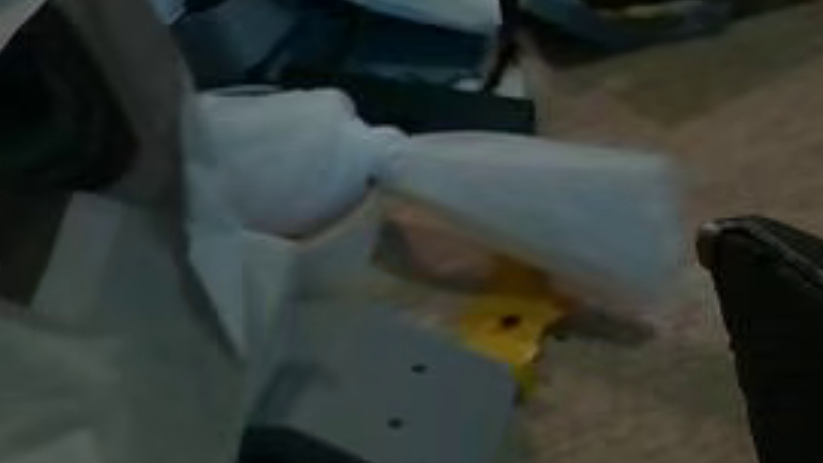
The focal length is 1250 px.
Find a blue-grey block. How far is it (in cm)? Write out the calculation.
Pixel: (382, 413)
Opposite edges: (276, 374), (494, 455)
Span in the image = √((494 − 276)² + (455 − 374)²) = 233 px
Real span ≈ 5.5 cm
Depth = focal length × real span / span in the image = 1250 × 5.5 / 233 = 29.5 cm
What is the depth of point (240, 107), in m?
0.370
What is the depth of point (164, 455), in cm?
30.0
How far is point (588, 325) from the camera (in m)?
0.342
